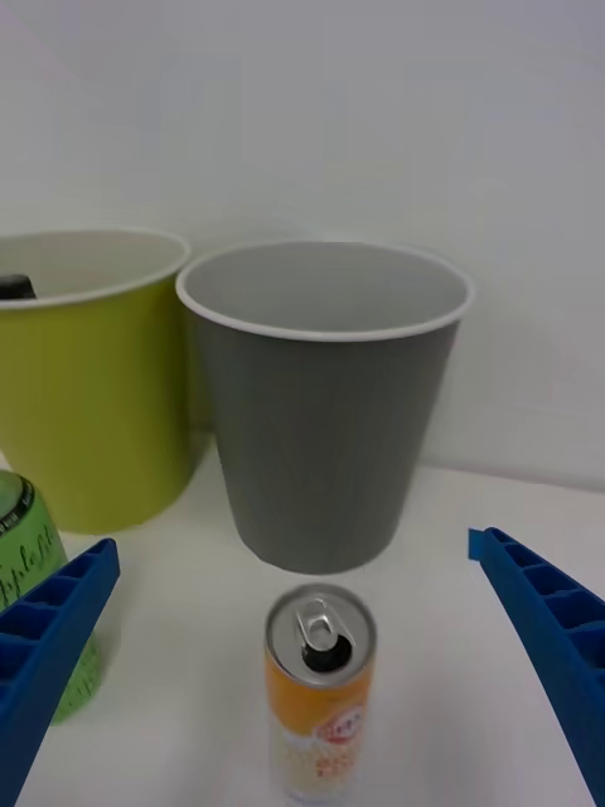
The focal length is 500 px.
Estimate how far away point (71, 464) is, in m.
0.39
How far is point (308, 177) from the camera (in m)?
0.41
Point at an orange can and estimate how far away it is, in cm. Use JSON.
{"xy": [319, 706], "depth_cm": 21.3}
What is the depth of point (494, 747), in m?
0.30
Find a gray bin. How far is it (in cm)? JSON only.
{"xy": [322, 404], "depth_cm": 30.2}
